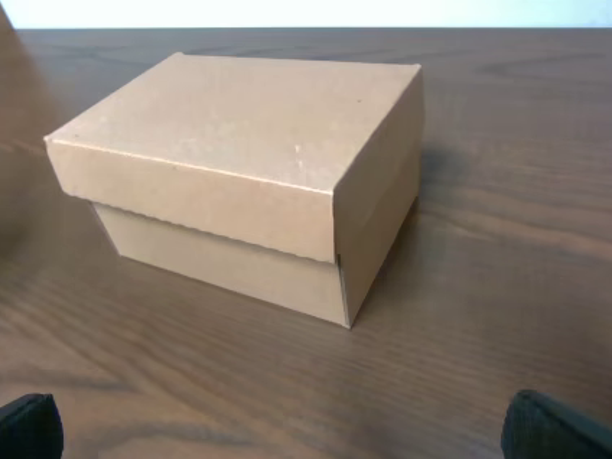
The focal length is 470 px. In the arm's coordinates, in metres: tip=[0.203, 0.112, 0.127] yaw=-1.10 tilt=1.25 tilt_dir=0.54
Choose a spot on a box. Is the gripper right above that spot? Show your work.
Box: at (220, 171)
Going straight down, the gripper lands: below the picture
Gap right in the picture ≈ -0.036 m
Gap up in the picture ≈ 0.150 m
Picture right, in the arm's axes = (cos(yaw), sin(yaw)) = (cos(-1.10), sin(-1.10)) = (0.454, -0.891)
Picture up, in the arm's axes = (-sin(yaw), cos(yaw)) = (0.891, 0.454)
Move = gap right × picture right + gap up × picture up = -0.036 × (0.454, -0.891) + 0.150 × (0.891, 0.454) = (0.117, 0.100) m
Target = tip + move = (0.203, 0.112) + (0.117, 0.100) = (0.320, 0.212) m
Distance to move = √(0.117² + 0.100²) = 0.154 m
Lined up (within 0.02 m)? 0.154 ≥ 0.02, so no
